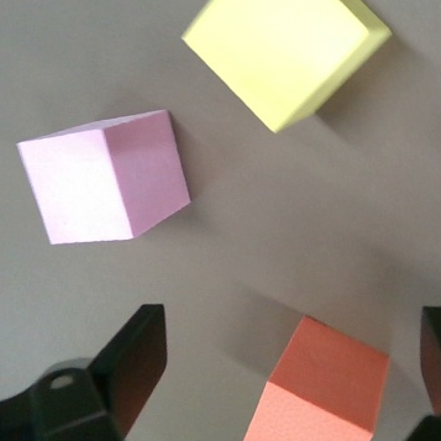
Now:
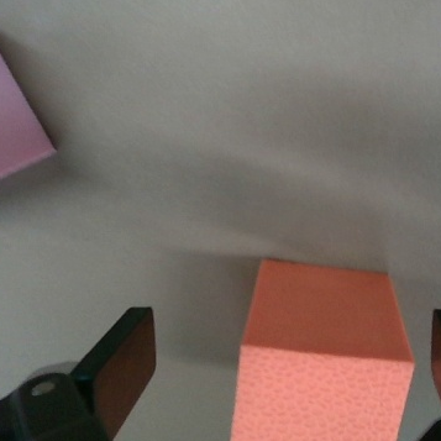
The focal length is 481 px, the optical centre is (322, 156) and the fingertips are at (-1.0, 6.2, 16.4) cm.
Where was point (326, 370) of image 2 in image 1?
[314, 415]
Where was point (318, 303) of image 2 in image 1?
[328, 364]
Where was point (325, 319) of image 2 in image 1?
[328, 378]
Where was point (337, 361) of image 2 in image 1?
[323, 413]
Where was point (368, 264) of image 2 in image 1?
[377, 345]
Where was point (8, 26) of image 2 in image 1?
[183, 120]
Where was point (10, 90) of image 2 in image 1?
[174, 162]
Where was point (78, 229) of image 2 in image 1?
[192, 253]
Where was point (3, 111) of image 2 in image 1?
[168, 177]
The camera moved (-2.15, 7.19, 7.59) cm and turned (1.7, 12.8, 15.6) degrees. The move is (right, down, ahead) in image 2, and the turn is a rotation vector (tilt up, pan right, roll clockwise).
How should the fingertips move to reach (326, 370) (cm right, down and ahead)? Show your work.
Same point in image 1: (314, 415)
Lens distortion: small
Without the rotation = (314, 415) rotated by (-1.7, -12.8, -15.6) degrees = (280, 444)
Parallax in y = 444 - 370 = 74 px
Pixels from centre = 444 - 156 = 288 px
Depth = (focal length * move down - pixels from centre * move ahead) / parallax = (481 * 7.19 - 288 * 7.59) / 74 = (3458.39 - 2185.92) / 74 = 1272.47 / 74 = 17.2 cm
Right of the camera = (x - centre x) * depth / focal length = (326 - 322) * 17.2 / 481 = 0.1 cm
Down from the camera = (y - centre y) * depth / focal length = (370 - 156) * 17.2 / 481 = 7.7 cm
Offset = (right, down, depth) - fingertips = (0.1, 7.7, 17.2) - (-1.0, 6.2, 16.4) = (1.1, 1.5, 0.8) cm
Between the fingers? maybe
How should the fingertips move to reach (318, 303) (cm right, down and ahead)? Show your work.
Same point in image 1: (328, 364)
Lens distortion: small
Without the rotation = (328, 364) rotated by (-1.7, -12.8, -15.6) degrees = (280, 388)
Parallax in y = 388 - 303 = 85 px
Pixels from centre = 388 - 156 = 232 px
Depth = (focal length * move down - pixels from centre * move ahead) / parallax = (481 * 7.19 - 232 * 7.59) / 85 = (3458.39 - 1760.88) / 85 = 1697.51 / 85 = 20.0 cm
Right of the camera = (x - centre x) * depth / focal length = (318 - 322) * 20.0 / 481 = -0.2 cm
Down from the camera = (y - centre y) * depth / focal length = (303 - 156) * 20.0 / 481 = 6.1 cm
Offset = (right, down, depth) - fingertips = (-0.2, 6.1, 20.0) - (-1.0, 6.2, 16.4) = (0.8, -0.1, 3.6) cm
Between the fingers? no
